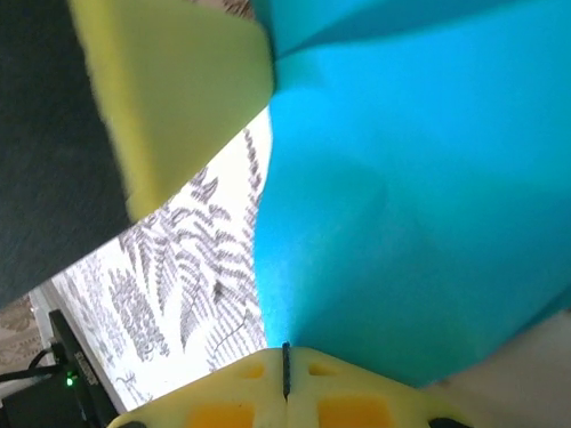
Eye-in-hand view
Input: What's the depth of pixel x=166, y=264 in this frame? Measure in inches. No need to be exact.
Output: 7 inches
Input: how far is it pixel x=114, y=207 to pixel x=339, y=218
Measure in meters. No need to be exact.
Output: 0.04 meters
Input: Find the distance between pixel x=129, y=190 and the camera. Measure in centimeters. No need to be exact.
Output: 6 centimeters
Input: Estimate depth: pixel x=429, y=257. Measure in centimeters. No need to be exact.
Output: 7 centimeters
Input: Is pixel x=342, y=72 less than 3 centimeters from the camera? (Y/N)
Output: N
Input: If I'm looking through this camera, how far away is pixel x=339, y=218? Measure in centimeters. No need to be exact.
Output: 8 centimeters
